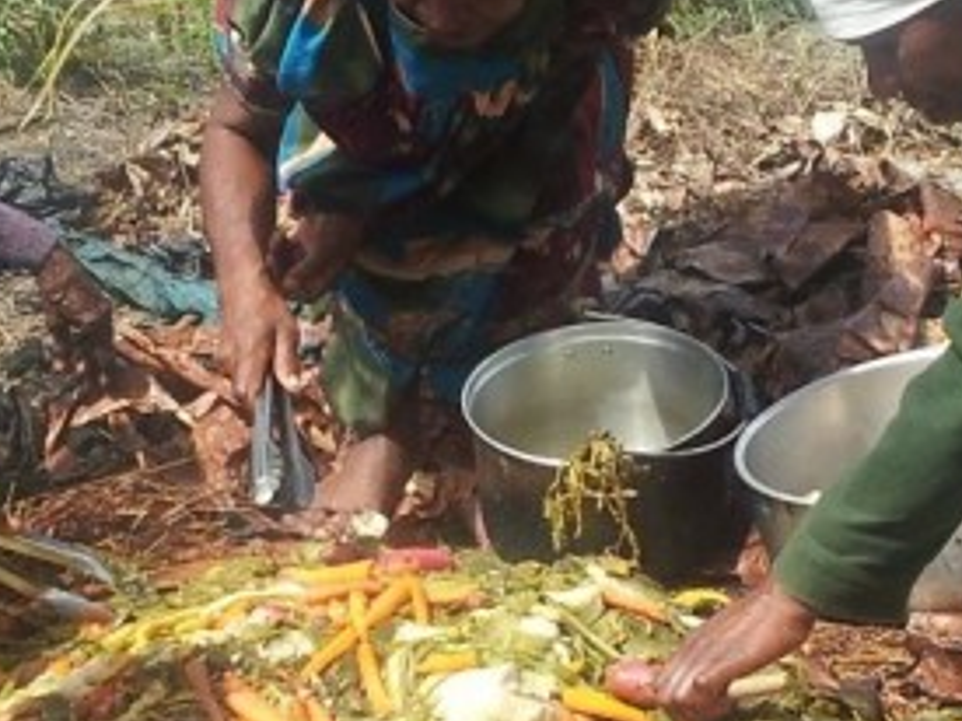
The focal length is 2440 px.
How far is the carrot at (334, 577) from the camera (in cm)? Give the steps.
Endpoints: (294, 579), (373, 567)
Real size ≈ 12.9 cm
Size in the image = √((373 - 294)² + (579 - 567)²) = 80 px
Distance from the camera = focal length · real size / size in the image = 2440 · 12.9 / 80 = 393.4 cm
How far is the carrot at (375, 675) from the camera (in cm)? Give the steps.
Endpoints: (362, 636), (384, 717)
Real size ≈ 12.5 cm
Size in the image = √((384 - 362)² + (717 - 636)²) = 84 px
Distance from the camera = focal length · real size / size in the image = 2440 · 12.5 / 84 = 363.1 cm
